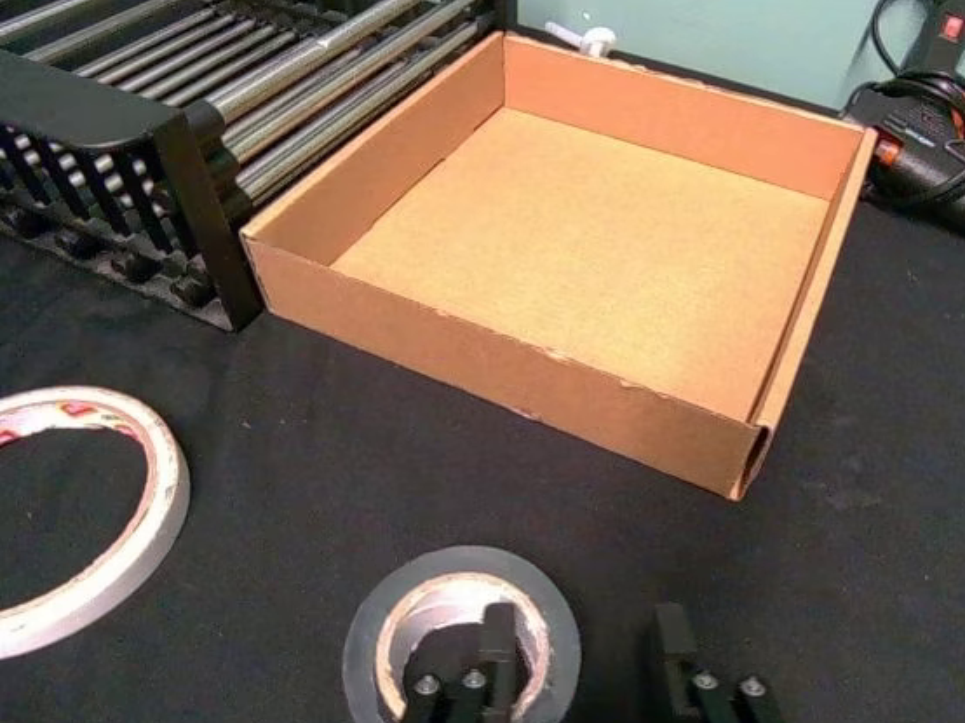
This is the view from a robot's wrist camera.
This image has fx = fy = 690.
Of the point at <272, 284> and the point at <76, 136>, the point at <76, 136> is higher.
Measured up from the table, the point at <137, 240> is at 0.019 metres.
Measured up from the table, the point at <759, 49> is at 0.018 metres.
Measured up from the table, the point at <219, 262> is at 0.033 metres.
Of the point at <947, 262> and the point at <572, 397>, the point at <947, 262> is lower.
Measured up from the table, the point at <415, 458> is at 0.000 metres.
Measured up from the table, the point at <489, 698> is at 0.051 metres.
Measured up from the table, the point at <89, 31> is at 0.027 metres.
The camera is 0.194 metres above the table.
